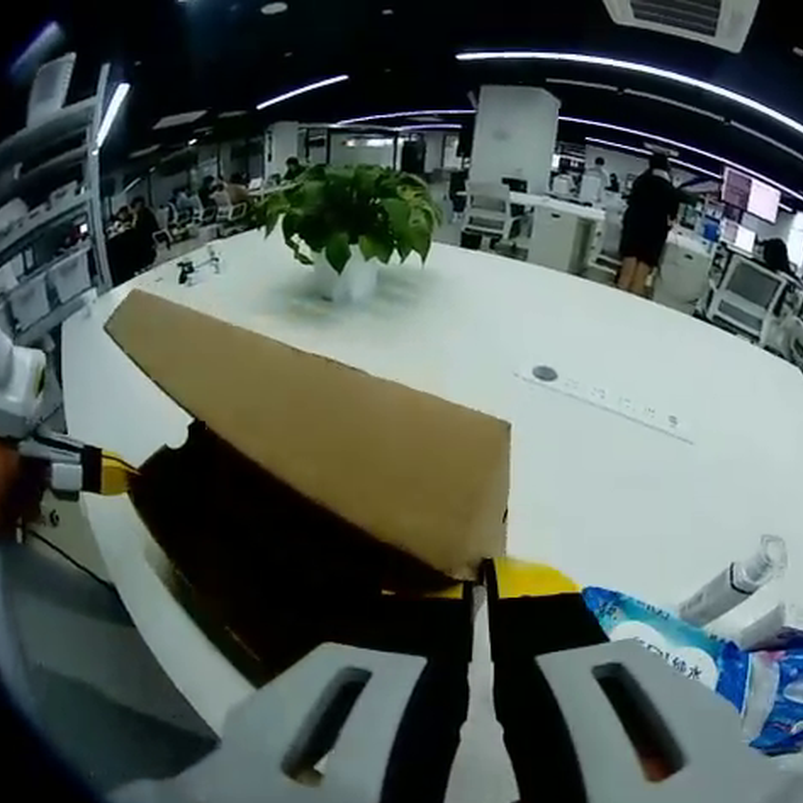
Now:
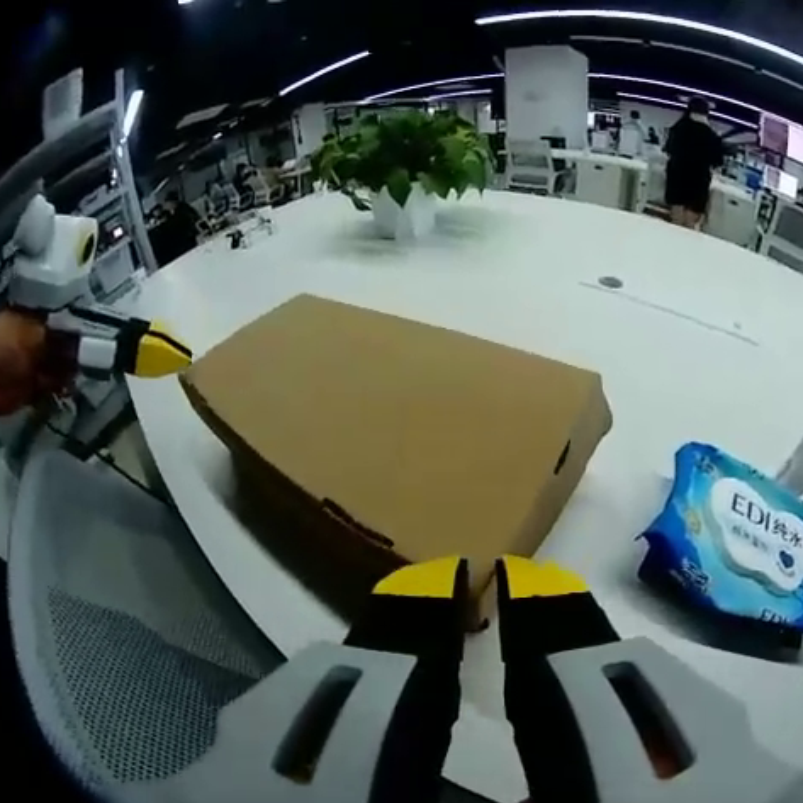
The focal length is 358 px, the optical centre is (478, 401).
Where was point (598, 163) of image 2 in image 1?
[555, 211]
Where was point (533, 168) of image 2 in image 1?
[491, 212]
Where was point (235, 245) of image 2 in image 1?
[182, 279]
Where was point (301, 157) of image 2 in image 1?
[268, 176]
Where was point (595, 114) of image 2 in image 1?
[560, 157]
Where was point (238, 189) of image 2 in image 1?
[203, 201]
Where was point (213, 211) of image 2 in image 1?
[176, 221]
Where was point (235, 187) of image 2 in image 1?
[200, 199]
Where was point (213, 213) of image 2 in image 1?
[175, 222]
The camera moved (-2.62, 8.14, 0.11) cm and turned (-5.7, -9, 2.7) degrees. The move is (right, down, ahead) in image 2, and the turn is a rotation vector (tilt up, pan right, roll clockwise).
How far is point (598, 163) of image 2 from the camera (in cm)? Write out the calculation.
Same point in image 1: (555, 211)
Lens distortion: too large to triangulate
Depth ≈ 241.4 cm
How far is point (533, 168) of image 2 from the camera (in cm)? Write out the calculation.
Same point in image 1: (491, 212)
Lens distortion: too large to triangulate
Depth ≈ 278.0 cm
